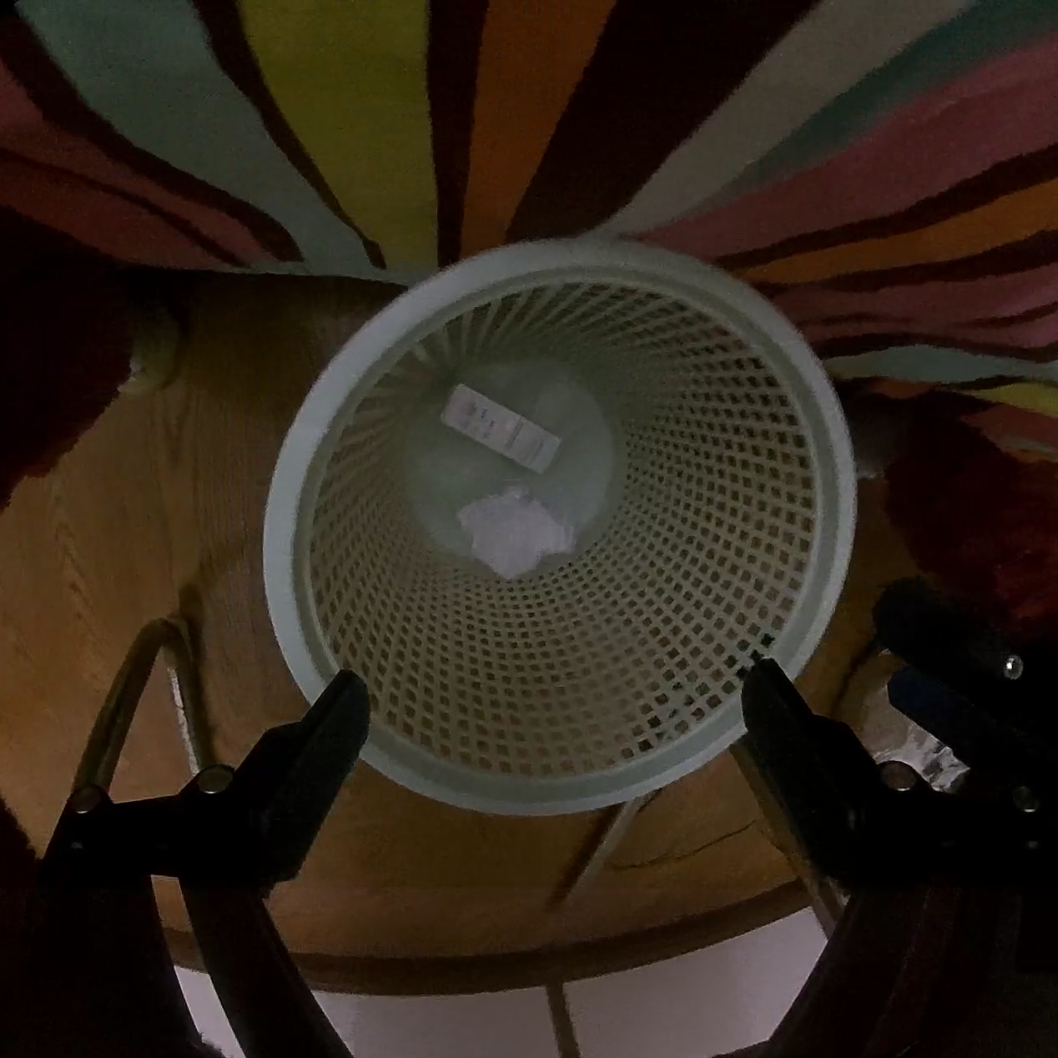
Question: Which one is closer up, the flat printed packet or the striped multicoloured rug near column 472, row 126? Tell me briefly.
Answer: Looks like the striped multicoloured rug.

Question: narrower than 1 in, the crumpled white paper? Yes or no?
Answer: No.

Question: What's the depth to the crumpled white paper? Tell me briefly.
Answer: 14.6 in from the camera.

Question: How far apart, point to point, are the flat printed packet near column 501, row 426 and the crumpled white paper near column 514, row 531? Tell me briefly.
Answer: Best guess: 3.0 in.

